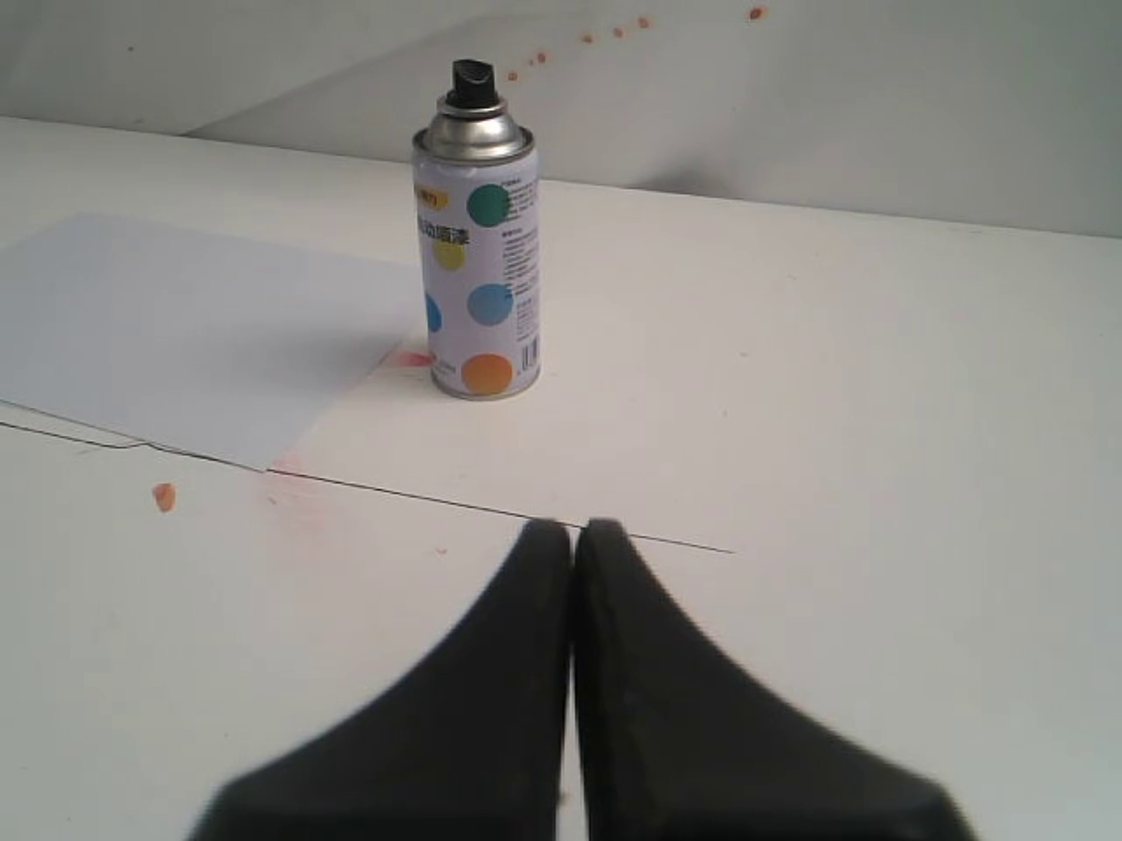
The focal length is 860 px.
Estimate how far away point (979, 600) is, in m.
0.353
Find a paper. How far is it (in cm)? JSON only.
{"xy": [149, 332], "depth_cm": 51.8}
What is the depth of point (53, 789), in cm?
28.0
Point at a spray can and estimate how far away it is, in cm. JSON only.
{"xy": [474, 156], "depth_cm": 38.9}
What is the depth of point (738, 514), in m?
0.393
